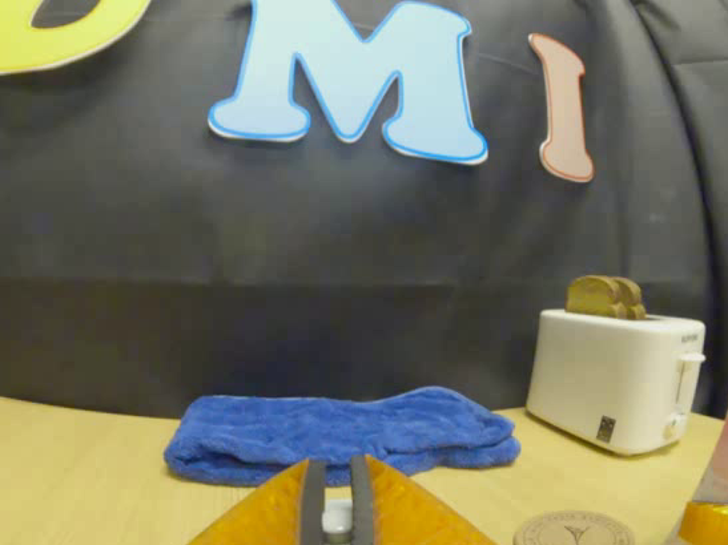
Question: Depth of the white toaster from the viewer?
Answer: 35.9 cm.

